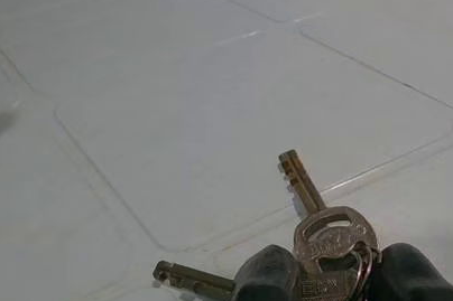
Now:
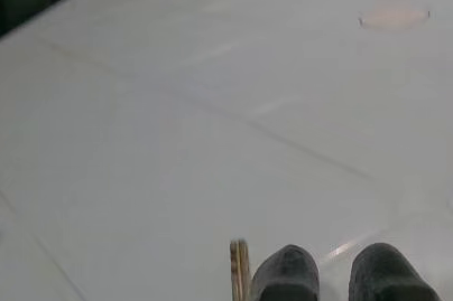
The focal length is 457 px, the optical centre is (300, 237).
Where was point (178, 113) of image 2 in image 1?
[213, 11]
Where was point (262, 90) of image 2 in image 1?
out of view
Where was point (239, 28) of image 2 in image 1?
out of view
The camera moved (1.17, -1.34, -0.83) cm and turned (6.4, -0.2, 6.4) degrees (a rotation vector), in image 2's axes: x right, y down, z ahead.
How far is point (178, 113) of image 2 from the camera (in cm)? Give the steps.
In image 1: (213, 11)
Lens distortion: small
Without the rotation = (213, 11) rotated by (-6.4, 0.2, -6.4) degrees = (198, 82)
Disparity in y = 82 - 113 = -31 px
Pixels from centre = 82 - 237 = -155 px
Depth = (focal length · move down - pixels from centre · move ahead) / disparity = (457 · (-1.34) - (-155) · (-0.83)) / (-31) = (-612.38 - 128.65) / (-31) = -741.03 / (-31) = 23.9 cm
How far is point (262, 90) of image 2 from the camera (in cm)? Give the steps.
In image 1: out of view, so can't triangulate
Depth by eye ≈ 23.6 cm
